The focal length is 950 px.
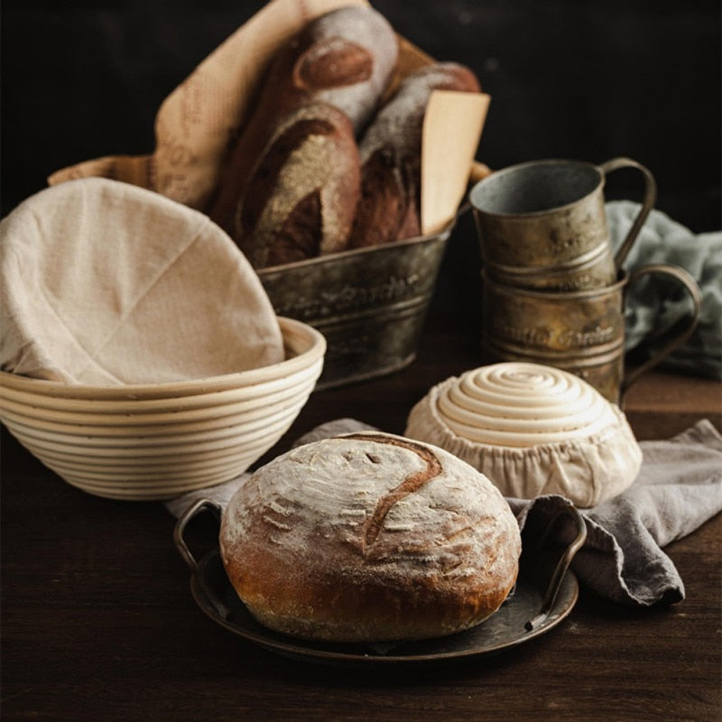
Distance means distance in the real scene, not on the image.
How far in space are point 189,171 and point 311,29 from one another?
0.86 ft

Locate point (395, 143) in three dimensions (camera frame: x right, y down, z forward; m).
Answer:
(0.05, -0.29, 1.25)

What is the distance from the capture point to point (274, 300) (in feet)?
3.66

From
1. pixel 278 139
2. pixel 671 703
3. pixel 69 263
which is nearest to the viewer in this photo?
pixel 671 703

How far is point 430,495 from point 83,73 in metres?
1.20

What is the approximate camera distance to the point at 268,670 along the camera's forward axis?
604 mm

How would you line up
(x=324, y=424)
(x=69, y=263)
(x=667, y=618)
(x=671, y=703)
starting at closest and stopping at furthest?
(x=671, y=703) → (x=667, y=618) → (x=69, y=263) → (x=324, y=424)

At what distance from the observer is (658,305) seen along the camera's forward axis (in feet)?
4.56

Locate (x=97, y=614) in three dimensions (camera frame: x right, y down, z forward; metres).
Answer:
(-0.19, 0.18, 0.68)

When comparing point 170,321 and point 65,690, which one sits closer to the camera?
point 65,690

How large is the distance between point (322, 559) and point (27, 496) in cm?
43

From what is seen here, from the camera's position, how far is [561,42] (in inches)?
63.7

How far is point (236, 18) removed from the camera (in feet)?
5.18

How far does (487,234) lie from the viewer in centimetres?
114

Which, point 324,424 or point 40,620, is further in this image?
point 324,424

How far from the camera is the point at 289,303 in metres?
1.13

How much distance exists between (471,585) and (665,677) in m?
0.14

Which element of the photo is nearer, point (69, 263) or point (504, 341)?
point (69, 263)

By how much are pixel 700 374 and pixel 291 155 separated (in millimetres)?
637

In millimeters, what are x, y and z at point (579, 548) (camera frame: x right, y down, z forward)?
(158, 135, 684)

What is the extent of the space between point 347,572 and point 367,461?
0.31ft

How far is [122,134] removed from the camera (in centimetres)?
161

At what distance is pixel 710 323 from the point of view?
4.33ft
